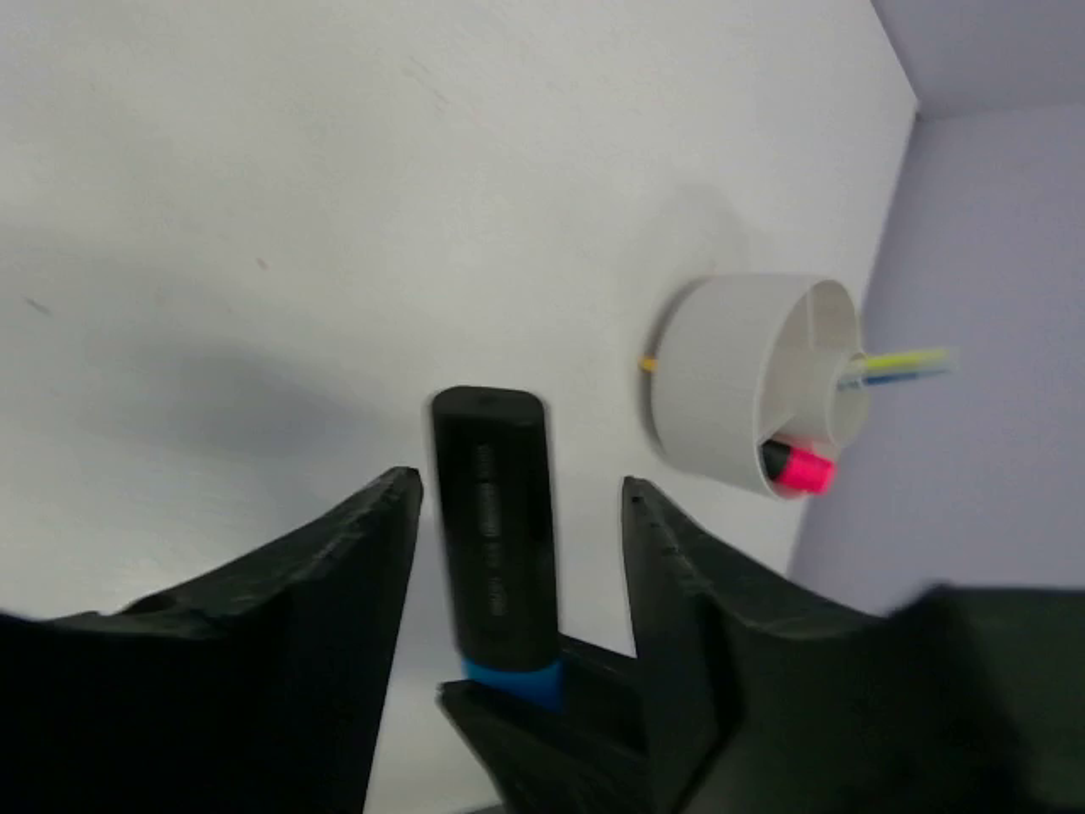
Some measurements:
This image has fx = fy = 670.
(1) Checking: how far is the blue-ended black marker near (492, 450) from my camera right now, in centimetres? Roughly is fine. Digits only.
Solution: 13
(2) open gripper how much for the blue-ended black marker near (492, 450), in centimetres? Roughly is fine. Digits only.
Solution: 2
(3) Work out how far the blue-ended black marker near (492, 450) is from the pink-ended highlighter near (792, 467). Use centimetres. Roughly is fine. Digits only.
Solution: 36
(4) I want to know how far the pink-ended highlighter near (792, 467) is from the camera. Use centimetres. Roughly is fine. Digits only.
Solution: 44
